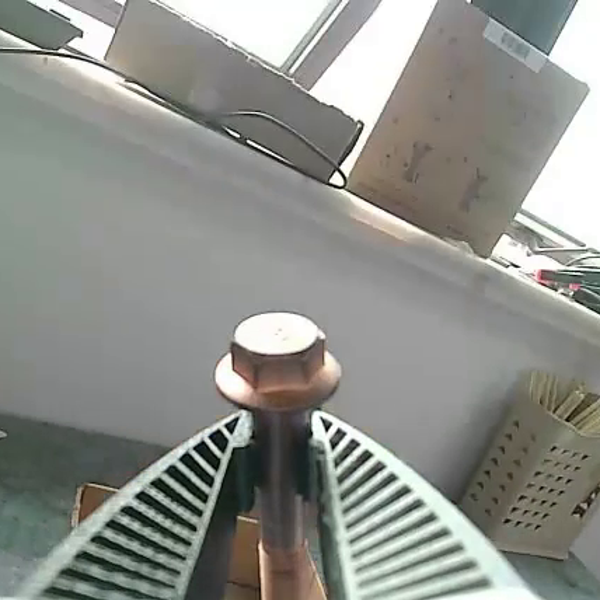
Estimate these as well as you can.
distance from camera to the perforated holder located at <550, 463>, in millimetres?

657 mm

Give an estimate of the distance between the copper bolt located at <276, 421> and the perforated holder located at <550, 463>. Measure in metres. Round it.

0.62 m

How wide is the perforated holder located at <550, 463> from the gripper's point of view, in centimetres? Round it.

14 cm

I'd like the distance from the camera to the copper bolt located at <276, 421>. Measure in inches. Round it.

5 in

